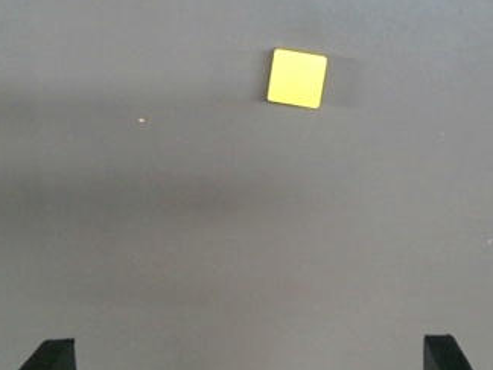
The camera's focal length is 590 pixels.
In the end effector frame, the vertical misalignment between the approach axis and the yellow block is 67mm up.
To bring the tool in line with the yellow block, nudge it right.
Seen from the camera, the yellow block lies at a depth of 553mm.
